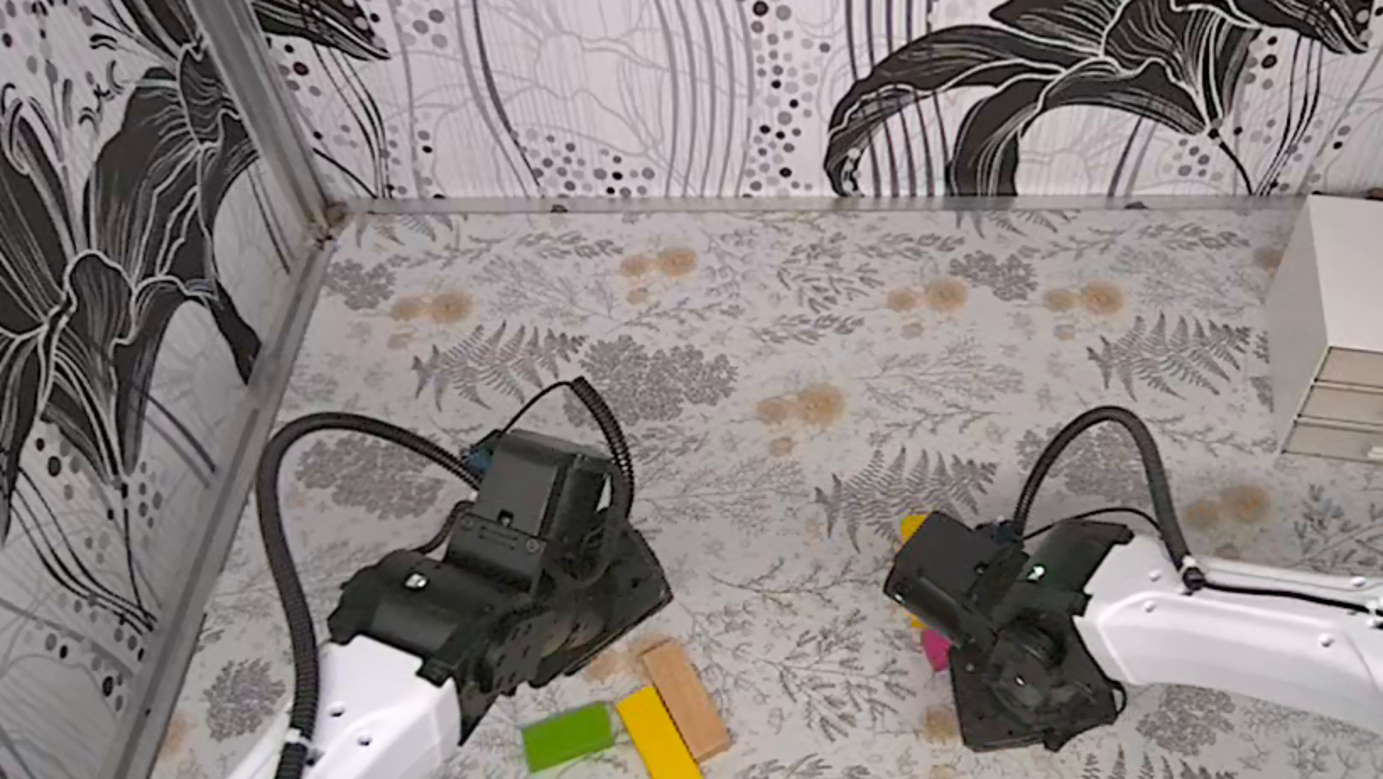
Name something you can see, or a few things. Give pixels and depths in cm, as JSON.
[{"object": "green block", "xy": [553, 740], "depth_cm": 89.9}, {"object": "natural wood block", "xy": [671, 670], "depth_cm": 91.7}]
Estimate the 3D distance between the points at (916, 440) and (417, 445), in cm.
46.4
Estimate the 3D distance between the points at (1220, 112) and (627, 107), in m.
0.575
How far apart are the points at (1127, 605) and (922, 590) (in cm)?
15.9
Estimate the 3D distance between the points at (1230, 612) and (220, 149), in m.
0.964
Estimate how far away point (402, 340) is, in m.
1.136
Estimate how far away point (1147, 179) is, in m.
1.261
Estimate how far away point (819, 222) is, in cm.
122.8
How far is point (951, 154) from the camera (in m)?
1.241
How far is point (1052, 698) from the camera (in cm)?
72.9
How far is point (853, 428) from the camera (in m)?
1.072
